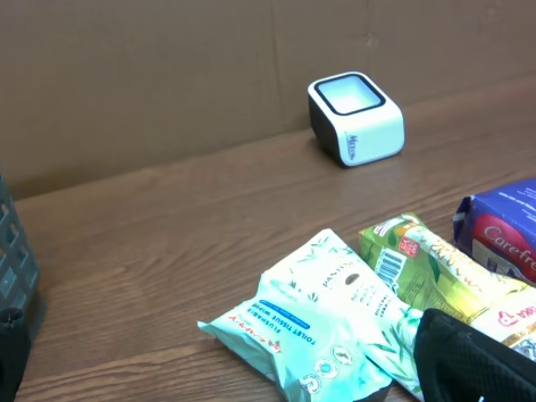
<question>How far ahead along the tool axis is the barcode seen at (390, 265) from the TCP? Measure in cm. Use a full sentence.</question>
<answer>The approach-axis offset between the TCP and the barcode seen at (390, 265) is 16.6 centimetres.</answer>
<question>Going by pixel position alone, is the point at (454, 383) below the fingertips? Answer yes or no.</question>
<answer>Yes.</answer>
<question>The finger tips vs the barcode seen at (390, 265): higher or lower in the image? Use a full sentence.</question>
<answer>In the image, the finger tips appear lower than the barcode seen at (390, 265).</answer>
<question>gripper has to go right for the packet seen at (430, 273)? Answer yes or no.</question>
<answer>Yes</answer>
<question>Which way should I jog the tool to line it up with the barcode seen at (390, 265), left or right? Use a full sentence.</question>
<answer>To center on the barcode seen at (390, 265), the arm must translate right.</answer>
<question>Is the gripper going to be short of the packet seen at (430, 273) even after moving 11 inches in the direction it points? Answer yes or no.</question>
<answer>No</answer>
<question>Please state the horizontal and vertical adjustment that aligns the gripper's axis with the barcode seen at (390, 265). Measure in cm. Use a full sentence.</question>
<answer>Aligning the claw with the barcode seen at (390, 265) in the gripper frame takes 13.8 centimetres to the right and 10.2 centimetres down.</answer>
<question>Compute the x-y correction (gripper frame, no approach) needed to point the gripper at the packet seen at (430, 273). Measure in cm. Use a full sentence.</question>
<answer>The sideways and vertical offset from the gripper's axis to the packet seen at (430, 273) is 15.1 centimetres to the right and 8.8 centimetres down.</answer>
